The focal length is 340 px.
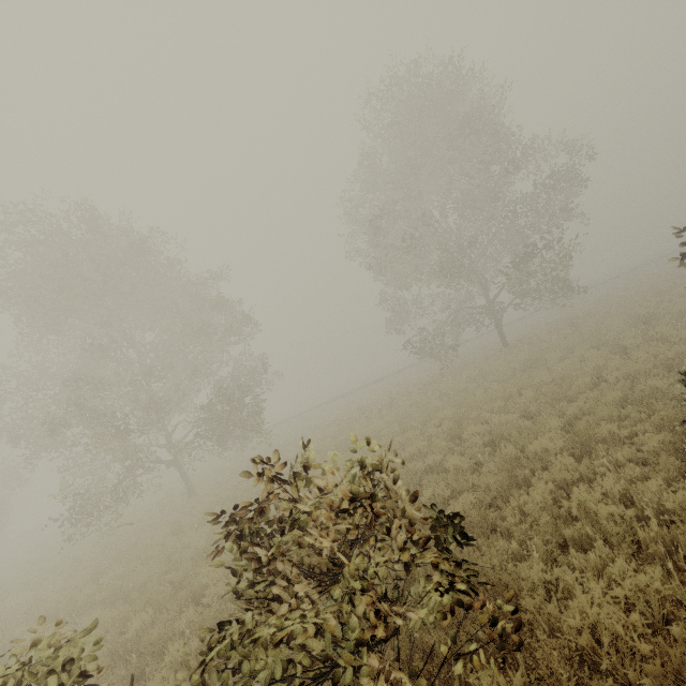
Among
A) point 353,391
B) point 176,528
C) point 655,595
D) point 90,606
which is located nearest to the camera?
point 655,595

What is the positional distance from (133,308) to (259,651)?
73.0ft

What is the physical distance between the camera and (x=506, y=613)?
13.9 feet

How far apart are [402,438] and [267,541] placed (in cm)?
1000

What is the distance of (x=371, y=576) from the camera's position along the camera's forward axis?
3373 mm

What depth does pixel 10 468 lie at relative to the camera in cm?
2944

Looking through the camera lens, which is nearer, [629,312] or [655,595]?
[655,595]

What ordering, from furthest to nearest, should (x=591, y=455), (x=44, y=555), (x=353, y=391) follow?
(x=353, y=391) → (x=44, y=555) → (x=591, y=455)

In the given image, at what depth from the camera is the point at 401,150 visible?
70.7 feet

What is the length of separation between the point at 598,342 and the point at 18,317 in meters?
27.6

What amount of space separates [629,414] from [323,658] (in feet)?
27.3

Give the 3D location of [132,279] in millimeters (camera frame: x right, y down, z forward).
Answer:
(-11590, -3510, 18875)

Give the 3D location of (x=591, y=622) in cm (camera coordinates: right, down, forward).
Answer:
(244, 274, 337)

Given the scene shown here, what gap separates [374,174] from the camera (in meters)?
21.3

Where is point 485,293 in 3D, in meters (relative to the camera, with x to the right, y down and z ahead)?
(9.78, -3.43, 23.61)

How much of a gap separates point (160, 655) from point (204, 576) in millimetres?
2222

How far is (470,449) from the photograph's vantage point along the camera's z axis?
9492 mm

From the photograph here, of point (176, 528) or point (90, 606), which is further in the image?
point (176, 528)

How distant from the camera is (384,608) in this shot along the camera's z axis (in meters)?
2.60

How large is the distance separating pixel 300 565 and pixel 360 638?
1.13 metres

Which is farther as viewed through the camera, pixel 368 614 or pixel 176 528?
pixel 176 528

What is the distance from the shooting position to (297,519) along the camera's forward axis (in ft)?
9.65

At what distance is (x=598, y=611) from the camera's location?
3338mm
